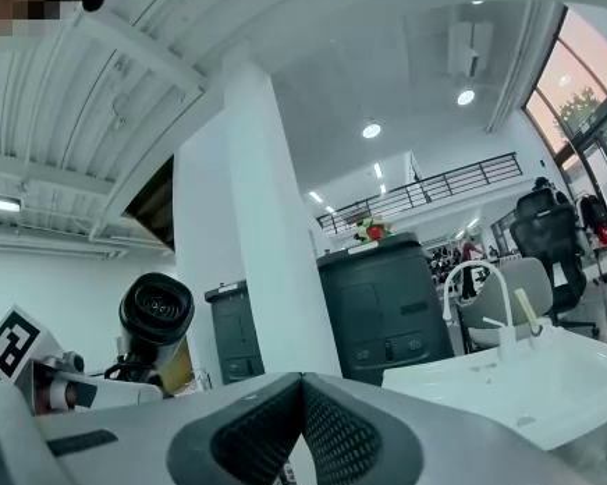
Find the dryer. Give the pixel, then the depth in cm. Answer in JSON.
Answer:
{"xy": [156, 315], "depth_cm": 15.9}

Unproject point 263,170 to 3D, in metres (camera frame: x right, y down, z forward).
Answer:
(-0.166, -0.303, 0.867)

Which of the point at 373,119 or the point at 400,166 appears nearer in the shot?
the point at 373,119

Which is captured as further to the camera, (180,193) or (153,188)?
(153,188)

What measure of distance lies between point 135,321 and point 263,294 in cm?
63.1

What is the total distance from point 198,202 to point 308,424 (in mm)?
1715

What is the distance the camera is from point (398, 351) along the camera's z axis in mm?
786

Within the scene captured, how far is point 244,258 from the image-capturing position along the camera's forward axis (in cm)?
83.7

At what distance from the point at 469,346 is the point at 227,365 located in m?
1.390

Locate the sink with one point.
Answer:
(538, 382)

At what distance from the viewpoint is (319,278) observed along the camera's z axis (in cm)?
93.3

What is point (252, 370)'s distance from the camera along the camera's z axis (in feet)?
3.408

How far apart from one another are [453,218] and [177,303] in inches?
280.15

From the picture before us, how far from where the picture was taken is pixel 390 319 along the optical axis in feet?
2.730

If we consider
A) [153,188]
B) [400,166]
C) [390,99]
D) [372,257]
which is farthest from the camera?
[400,166]

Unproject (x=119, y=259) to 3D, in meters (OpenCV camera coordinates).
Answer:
(-3.348, 0.229, 3.107)

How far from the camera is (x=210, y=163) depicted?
5.249 ft

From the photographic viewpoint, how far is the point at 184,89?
128.4cm

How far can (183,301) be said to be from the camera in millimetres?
182
